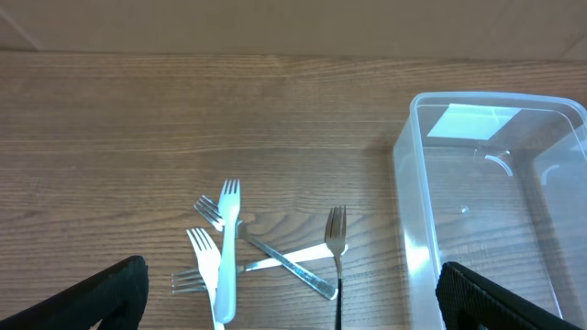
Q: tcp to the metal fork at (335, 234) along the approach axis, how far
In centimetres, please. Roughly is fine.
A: Roughly 21 cm ahead of the tips.
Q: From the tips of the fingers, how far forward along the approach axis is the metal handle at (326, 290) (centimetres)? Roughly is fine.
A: 16 cm forward.
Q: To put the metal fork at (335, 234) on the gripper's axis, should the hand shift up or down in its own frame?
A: For pointing at the metal fork at (335, 234), the required vertical shift in the tool frame is down.
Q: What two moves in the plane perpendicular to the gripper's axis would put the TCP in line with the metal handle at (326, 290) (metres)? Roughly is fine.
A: Move 0.04 m to the right and 0.19 m down.
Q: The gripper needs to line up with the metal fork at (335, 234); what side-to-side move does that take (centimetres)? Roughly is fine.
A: That's 5 cm to the right.
